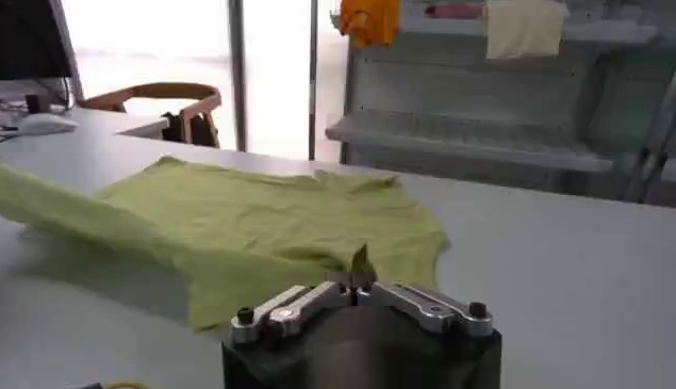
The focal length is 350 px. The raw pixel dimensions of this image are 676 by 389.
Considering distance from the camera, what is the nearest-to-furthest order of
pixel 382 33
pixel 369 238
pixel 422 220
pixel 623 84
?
pixel 369 238 → pixel 422 220 → pixel 382 33 → pixel 623 84

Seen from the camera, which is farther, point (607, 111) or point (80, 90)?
point (80, 90)

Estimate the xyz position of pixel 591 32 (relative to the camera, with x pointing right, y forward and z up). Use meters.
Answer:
(0.699, 0.964, 0.445)

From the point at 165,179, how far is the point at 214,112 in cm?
159.2

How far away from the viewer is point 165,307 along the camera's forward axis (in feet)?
1.052

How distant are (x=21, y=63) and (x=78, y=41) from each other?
4.916 ft

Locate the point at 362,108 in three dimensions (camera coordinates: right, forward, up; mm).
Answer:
(109, 1569, 380)

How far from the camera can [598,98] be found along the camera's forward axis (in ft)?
4.070

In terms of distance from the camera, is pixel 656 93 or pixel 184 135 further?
pixel 184 135

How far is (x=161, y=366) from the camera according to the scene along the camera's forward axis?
264 millimetres

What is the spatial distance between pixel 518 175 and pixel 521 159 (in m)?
0.371

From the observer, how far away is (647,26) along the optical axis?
938 millimetres

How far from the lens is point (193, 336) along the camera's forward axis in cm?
29.1

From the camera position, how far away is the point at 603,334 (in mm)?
311

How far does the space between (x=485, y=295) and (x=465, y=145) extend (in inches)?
34.56

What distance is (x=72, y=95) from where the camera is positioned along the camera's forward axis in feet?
7.523

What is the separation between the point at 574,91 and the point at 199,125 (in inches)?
63.91

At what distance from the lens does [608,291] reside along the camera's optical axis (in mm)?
369

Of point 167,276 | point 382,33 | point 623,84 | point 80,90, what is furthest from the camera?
point 80,90

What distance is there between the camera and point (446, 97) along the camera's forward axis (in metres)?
1.453

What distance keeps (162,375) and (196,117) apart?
1.640m

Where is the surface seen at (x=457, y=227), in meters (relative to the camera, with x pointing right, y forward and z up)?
(0.166, 0.488, -0.046)

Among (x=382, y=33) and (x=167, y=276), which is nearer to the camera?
(x=167, y=276)
